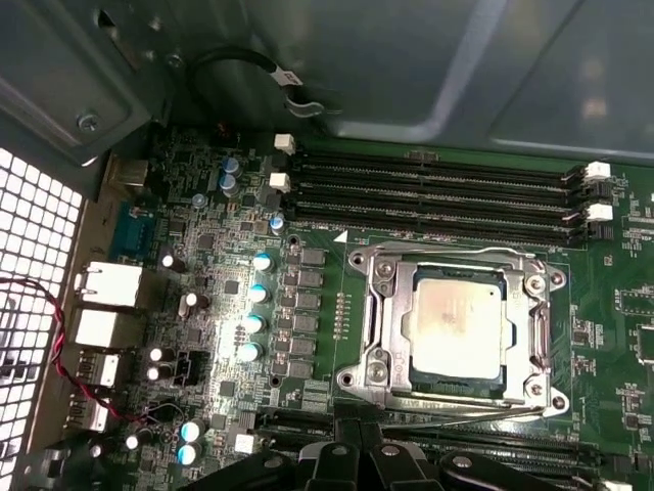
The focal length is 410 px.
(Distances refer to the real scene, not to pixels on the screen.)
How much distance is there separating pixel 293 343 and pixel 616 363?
0.147 m

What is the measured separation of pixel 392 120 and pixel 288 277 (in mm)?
93

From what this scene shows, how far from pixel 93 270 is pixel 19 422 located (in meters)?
0.060

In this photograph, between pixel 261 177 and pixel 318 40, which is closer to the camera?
pixel 318 40

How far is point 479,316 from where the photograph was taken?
180 mm

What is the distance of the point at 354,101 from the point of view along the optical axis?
0.187m

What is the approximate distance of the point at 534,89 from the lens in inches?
6.30

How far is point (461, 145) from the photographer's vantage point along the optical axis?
20.7 centimetres

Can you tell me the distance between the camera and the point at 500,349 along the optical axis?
0.178 metres

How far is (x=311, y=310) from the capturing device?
7.44 inches

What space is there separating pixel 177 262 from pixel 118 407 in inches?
2.72

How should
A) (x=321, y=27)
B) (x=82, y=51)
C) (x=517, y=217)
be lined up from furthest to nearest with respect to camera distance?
(x=517, y=217) → (x=321, y=27) → (x=82, y=51)

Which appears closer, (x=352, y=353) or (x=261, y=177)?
(x=352, y=353)

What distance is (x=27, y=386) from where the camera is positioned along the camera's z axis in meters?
0.145

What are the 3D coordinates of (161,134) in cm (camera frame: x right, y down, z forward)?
(-8.7, -6.2, 21.3)

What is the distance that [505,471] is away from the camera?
0.095 meters

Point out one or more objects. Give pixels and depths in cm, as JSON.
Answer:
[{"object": "cpu cover", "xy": [457, 327], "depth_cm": 17.9}]

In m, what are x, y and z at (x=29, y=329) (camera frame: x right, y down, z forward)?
(-0.107, 0.028, 0.144)
